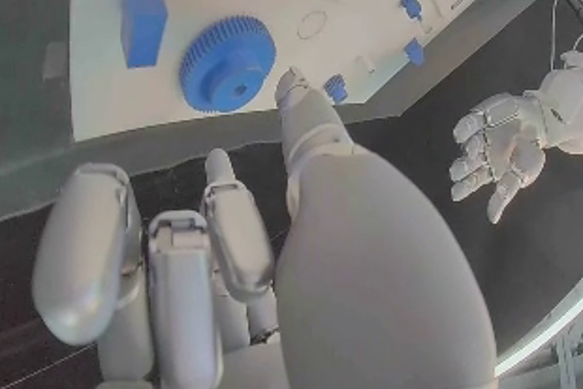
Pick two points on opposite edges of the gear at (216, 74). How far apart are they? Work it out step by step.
Real size ≈ 5.8 cm
Edge pixels: (188, 103), (265, 26)
Size in pixels = √((265 − 188)² + (103 − 26)²) = 109 px
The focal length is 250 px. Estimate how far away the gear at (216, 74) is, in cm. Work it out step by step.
Depth = focal length × real size ÷ size in pixels = 250 × 5.8 ÷ 109 = 13.3 cm
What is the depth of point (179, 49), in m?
0.121
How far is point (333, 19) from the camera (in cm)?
17.1
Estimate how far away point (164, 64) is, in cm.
12.3
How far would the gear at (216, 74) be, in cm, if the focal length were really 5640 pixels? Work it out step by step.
Depth = focal length × real size ÷ size in pixels = 5640 × 5.8 ÷ 109 = 300.1 cm
